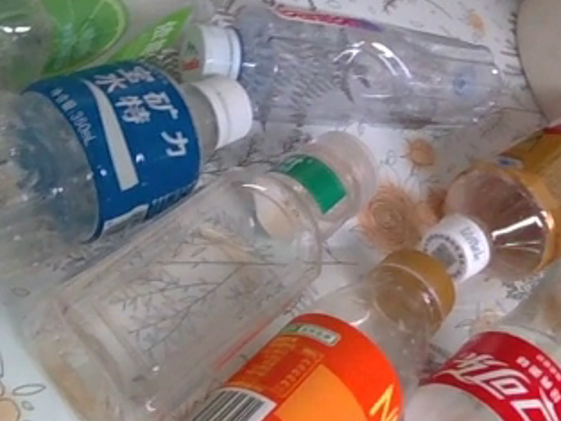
From the camera, how far is pixel x=244, y=183? Reply in plain English.
Answer:
About 279 mm from the camera.
Which is the more distant of pixel x=536, y=171 and pixel x=264, y=190? Reply in plain English.
Answer:
Pixel x=536, y=171 is further away.
Is distance camera to pixel x=112, y=72 smaller than 400 mm?
Answer:
yes
Checking: how far is pixel x=280, y=106 from my camera right now? Reply in plain English.
Answer:
The depth is 339 mm.
Where along the depth axis is pixel x=262, y=15, counting from the camera? Reply in plain English.
Answer:
Close to 325 mm.
Is the separation between pixel x=526, y=273 and the camera under 600 mm?
Answer:
yes
So how far is pixel x=264, y=190 from pixel x=536, y=171? Reply in plain English.
Answer:
Somewhere around 155 mm.
